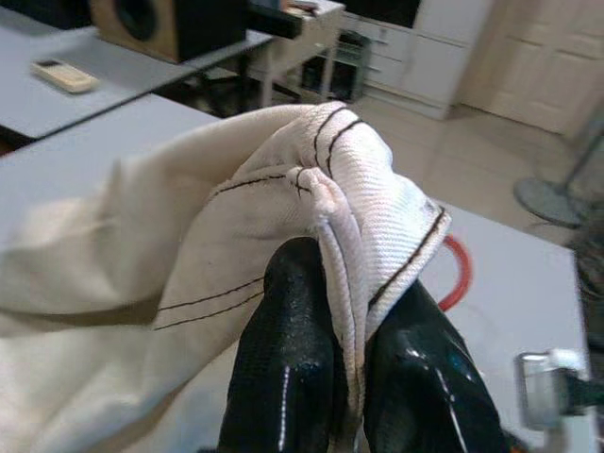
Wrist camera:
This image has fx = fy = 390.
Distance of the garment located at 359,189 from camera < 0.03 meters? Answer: no
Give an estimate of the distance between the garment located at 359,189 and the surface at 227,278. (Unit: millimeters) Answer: 54
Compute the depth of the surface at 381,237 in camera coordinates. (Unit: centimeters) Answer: 6.4
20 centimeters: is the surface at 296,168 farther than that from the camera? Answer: no
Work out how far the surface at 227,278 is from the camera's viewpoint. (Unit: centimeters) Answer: 10.8
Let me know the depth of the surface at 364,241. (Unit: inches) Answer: 2.5
